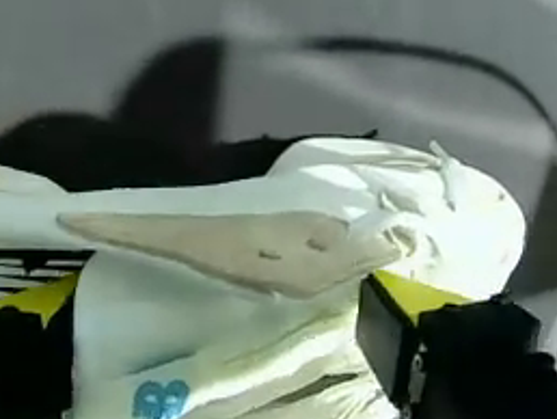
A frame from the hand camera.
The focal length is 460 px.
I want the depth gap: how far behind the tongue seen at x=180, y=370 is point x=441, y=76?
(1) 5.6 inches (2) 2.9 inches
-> (1)
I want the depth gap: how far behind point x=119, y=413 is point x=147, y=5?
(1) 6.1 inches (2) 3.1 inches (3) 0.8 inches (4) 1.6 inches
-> (2)
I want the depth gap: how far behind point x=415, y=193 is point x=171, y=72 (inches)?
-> 1.1 inches.
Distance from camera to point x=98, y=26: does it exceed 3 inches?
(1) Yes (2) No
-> (1)
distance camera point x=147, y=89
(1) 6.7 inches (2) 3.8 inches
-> (1)
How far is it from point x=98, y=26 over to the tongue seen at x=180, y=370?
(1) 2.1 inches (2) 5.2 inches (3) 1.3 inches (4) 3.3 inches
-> (2)
